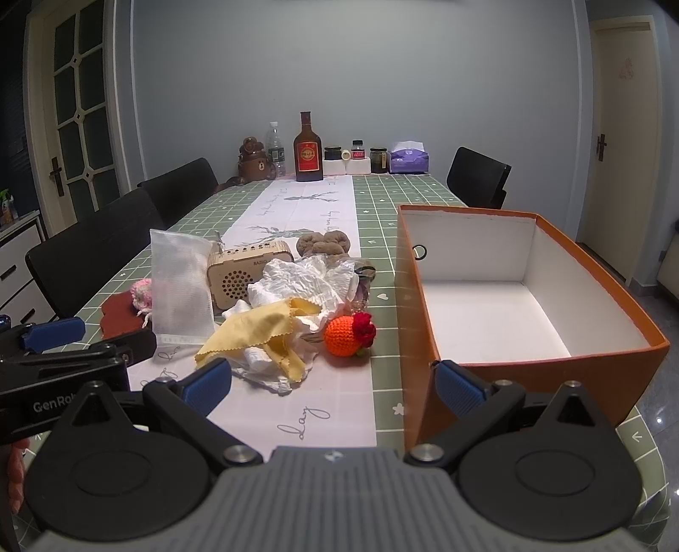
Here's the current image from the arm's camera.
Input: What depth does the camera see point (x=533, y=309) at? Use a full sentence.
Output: The distance from the camera to point (x=533, y=309) is 32 cm.
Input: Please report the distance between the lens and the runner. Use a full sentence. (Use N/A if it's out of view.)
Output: Measured from the camera, the runner is 23 cm away.
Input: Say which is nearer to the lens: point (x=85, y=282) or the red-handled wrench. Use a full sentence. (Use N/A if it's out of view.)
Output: N/A
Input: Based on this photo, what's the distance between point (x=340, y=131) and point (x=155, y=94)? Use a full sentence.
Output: Point (x=340, y=131) and point (x=155, y=94) are 75 cm apart.
